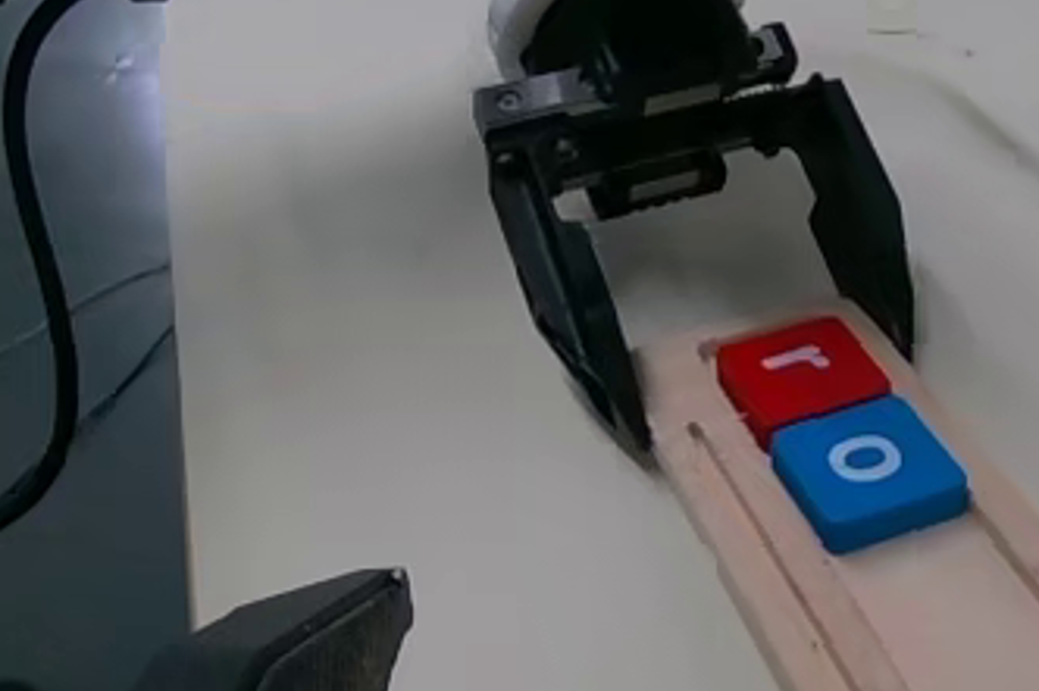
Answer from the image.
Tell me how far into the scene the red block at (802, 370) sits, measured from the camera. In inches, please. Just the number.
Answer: 10.6
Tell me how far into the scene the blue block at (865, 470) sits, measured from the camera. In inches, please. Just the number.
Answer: 9.7
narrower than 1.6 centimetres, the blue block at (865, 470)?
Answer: no
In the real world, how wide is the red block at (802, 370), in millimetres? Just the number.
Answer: 31
